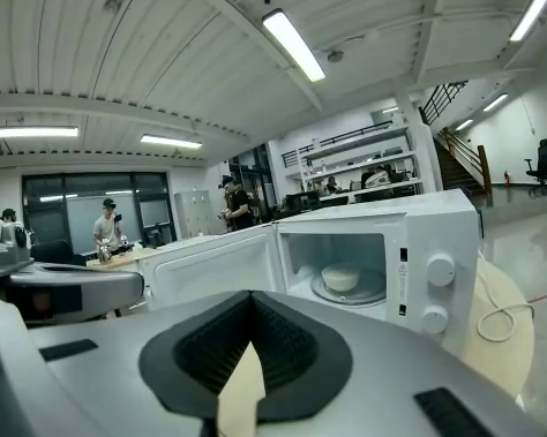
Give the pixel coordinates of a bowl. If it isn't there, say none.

(339, 279)

